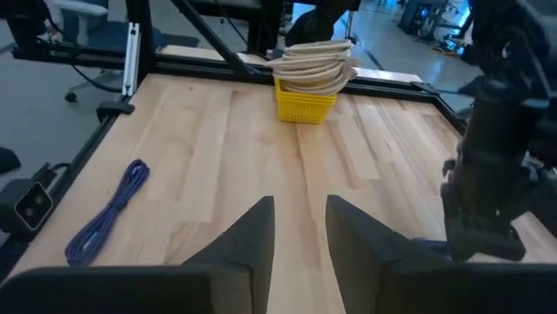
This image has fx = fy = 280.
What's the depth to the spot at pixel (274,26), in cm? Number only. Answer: 108.2
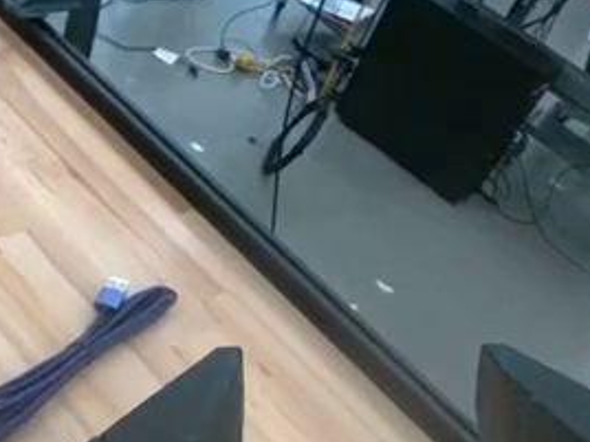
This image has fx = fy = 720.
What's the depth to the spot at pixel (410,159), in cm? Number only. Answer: 269.4
